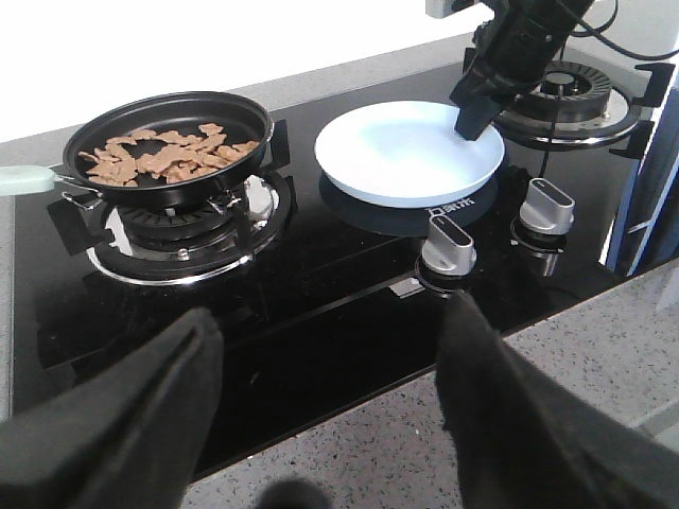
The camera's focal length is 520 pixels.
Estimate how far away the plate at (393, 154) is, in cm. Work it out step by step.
Physical span: about 18.0 cm
Edge pixels: (315, 154), (503, 154)
Span in the image = 503 - 315 = 188 px
Distance = focal length * physical span / span in the image = 520 * 18.0 / 188 = 49.8 cm
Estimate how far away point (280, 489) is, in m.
0.291
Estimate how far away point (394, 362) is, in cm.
34.7
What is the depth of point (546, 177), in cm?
49.6
